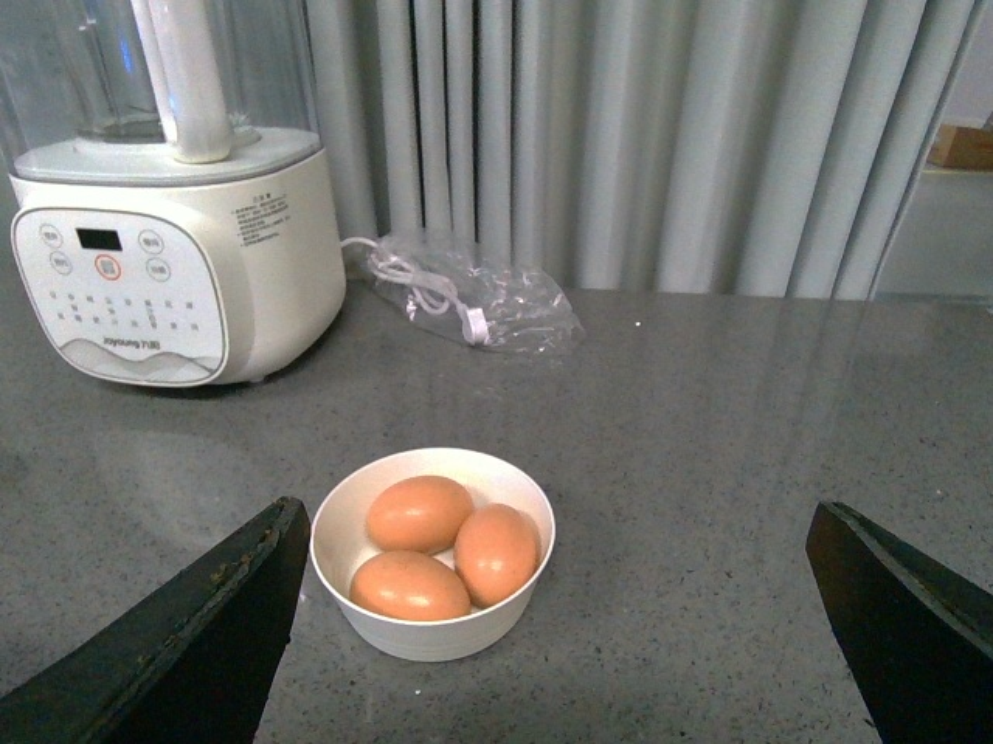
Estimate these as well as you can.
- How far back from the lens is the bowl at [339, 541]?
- around 320 mm
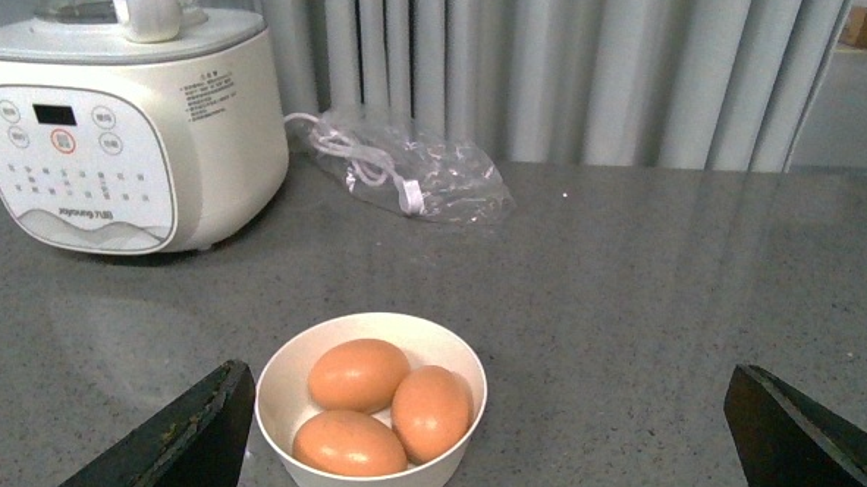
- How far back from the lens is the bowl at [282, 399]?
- around 318 mm
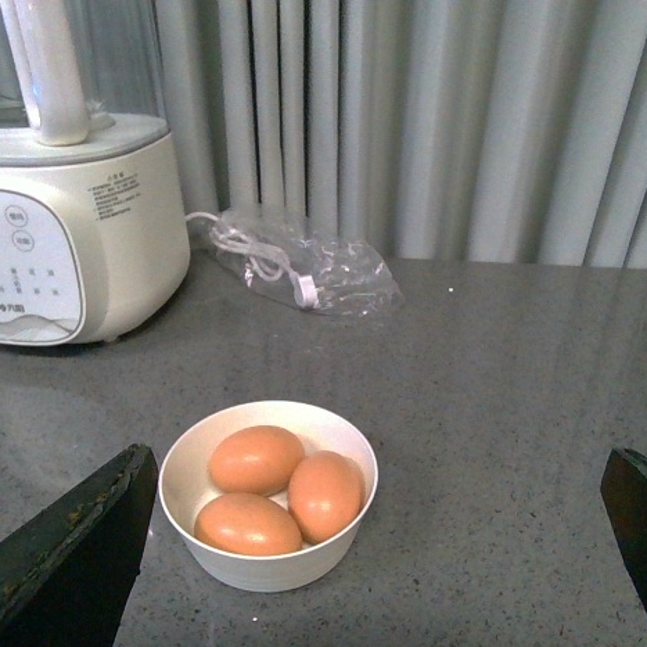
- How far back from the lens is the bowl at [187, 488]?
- around 321 mm
